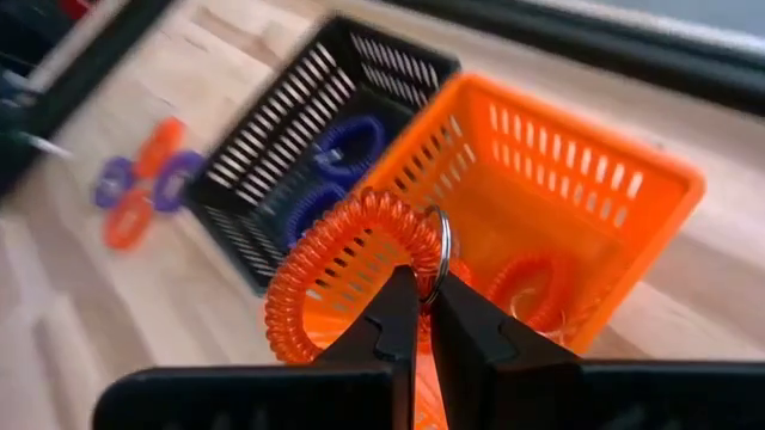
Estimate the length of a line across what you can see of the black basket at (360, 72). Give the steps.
Actual size ≈ 15.4 cm
Opposite edges: (218, 243), (397, 38)
Size in pixels = √((397 − 218)² + (243 − 38)²) = 272 px
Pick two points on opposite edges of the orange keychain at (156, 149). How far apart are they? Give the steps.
Actual size ≈ 6.5 cm
Opposite edges: (136, 175), (180, 120)
Size in pixels = √((180 − 136)² + (175 − 120)²) = 70 px
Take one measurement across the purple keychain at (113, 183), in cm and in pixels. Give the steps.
Actual size ≈ 5.0 cm
Opposite edges: (102, 207), (126, 159)
Size in pixels = √((126 − 102)² + (207 − 159)²) = 54 px
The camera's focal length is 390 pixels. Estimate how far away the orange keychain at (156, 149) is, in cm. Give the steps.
Depth = focal length × actual size ÷ size in pixels = 390 × 6.5 ÷ 70 = 36.2 cm
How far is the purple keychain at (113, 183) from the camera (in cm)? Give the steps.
Depth = focal length × actual size ÷ size in pixels = 390 × 5.0 ÷ 54 = 36.1 cm
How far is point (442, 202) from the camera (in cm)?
22.2
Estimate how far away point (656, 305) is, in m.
0.170
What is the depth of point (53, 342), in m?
0.315
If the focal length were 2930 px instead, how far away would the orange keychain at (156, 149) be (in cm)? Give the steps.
Depth = focal length × actual size ÷ size in pixels = 2930 × 6.5 ÷ 70 = 272.1 cm
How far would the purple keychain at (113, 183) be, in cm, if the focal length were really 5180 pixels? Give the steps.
Depth = focal length × actual size ÷ size in pixels = 5180 × 5.0 ÷ 54 = 479.6 cm
